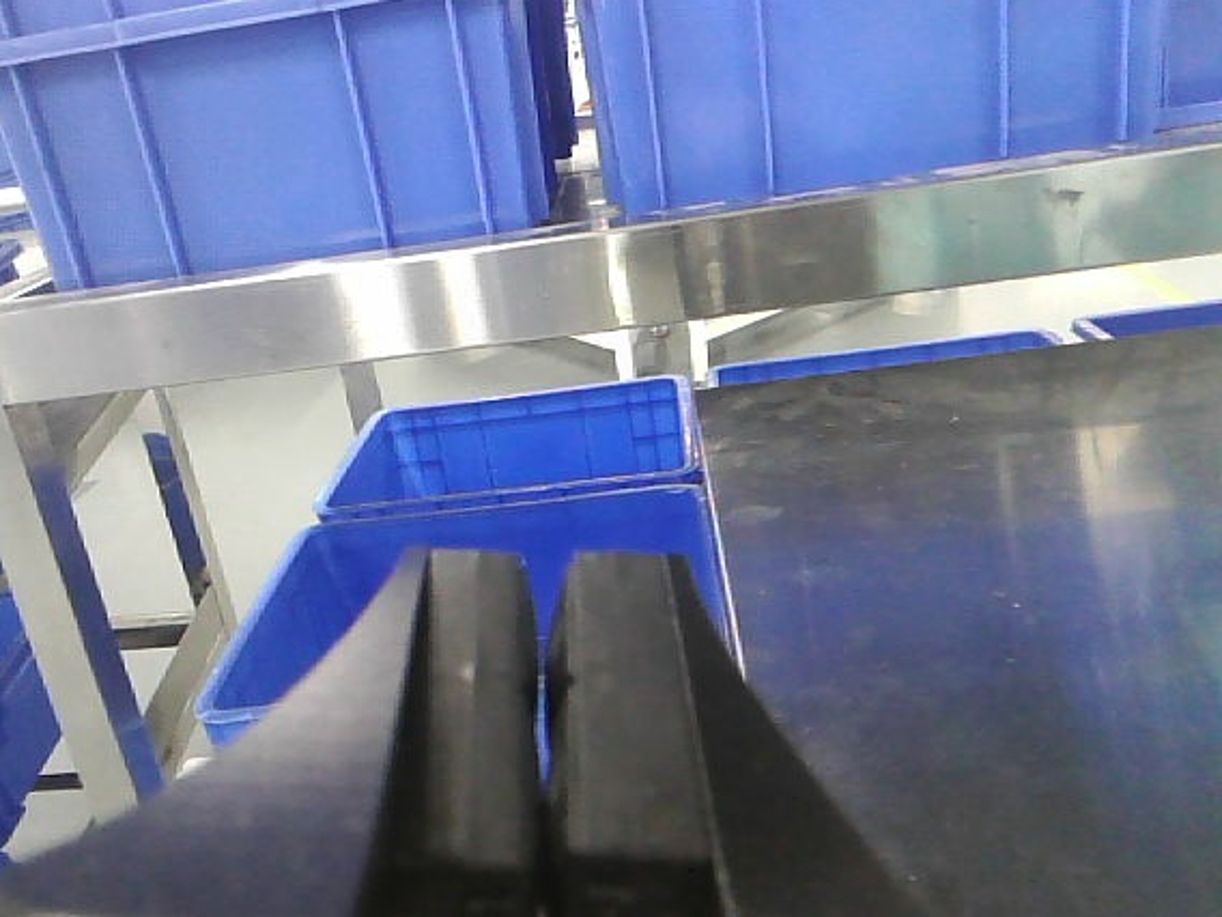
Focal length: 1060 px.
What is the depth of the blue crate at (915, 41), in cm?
59.6
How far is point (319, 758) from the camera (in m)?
0.08
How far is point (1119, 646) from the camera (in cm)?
35.7
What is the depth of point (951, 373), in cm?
60.2
